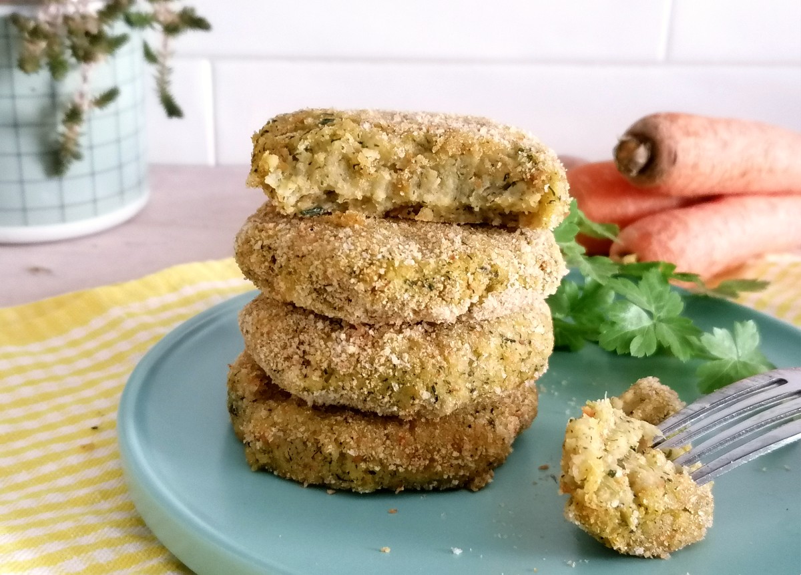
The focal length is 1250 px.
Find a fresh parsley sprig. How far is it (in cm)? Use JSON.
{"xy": [647, 310], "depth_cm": 34.5}
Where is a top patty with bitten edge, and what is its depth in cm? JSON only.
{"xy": [408, 167], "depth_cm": 27.7}
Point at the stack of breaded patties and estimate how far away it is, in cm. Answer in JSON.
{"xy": [395, 298], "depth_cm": 26.7}
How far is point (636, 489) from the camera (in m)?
0.262
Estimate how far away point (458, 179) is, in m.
0.280
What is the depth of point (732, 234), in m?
0.443
